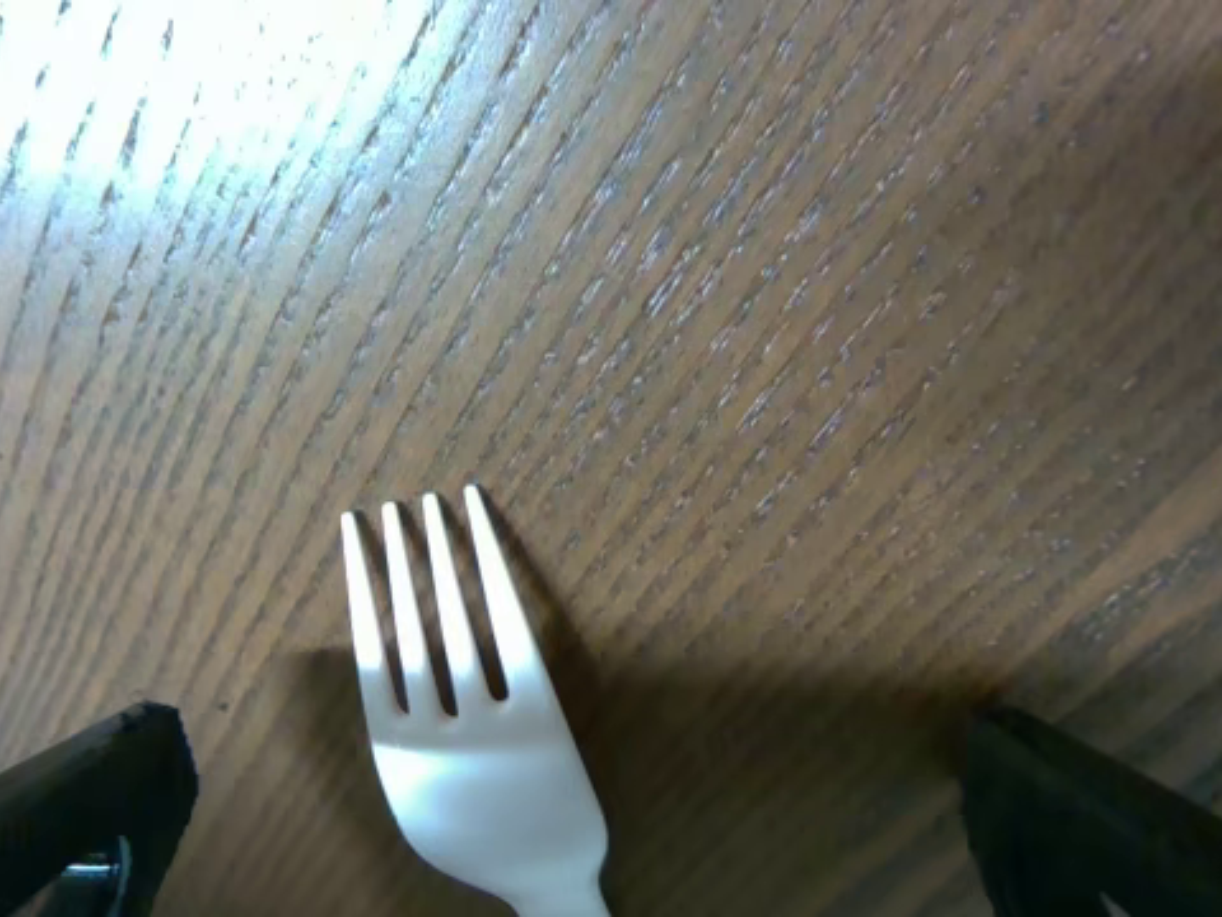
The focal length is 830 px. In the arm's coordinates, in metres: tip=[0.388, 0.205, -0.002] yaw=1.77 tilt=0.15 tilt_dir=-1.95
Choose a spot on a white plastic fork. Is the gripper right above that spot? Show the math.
White plastic fork: pixel (484, 778)
Spot straight below the gripper: (557, 753)
Offset right in the image ≈ -0.009 m
Offset up in the image ≈ -0.004 m
Image right, in the arm's axes = (cos(yaw), sin(yaw)) = (cos(1.77), sin(1.77)) = (-0.198, 0.980)
Image up, in the arm's axes = (-sin(yaw), cos(yaw)) = (-0.980, -0.198)
Move = offset right × image right + offset up × image up = -0.009 × (-0.198, 0.980) + (-0.004) × (-0.980, -0.198) = (0.006, -0.008) m
Goal = tip + move = (0.388, 0.205) + (0.006, -0.008) = (0.394, 0.197) m
Length of the move = √(0.006² + (-0.008)²) = 0.010 m
Lined up (within 0.02 m)? 0.010 < 0.02, so yes
